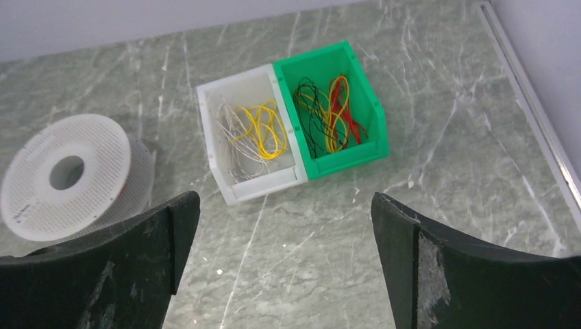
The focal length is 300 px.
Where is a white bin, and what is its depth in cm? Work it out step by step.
Pixel: (264, 192)
Opposite edges: (229, 76), (265, 194)
Apparent size = sqrt((265 - 229)^2 + (194 - 76)^2) = 123 px
Physical size ≈ 18.5 cm
Distance from the camera = focal length * physical size / apparent size = 300 * 18.5 / 123 = 45.1 cm
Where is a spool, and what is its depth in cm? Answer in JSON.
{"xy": [103, 157], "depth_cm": 43.3}
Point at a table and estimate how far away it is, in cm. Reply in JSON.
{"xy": [446, 205], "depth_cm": 41.4}
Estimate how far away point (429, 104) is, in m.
0.481
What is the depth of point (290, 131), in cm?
39.9
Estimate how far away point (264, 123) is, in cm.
48.8
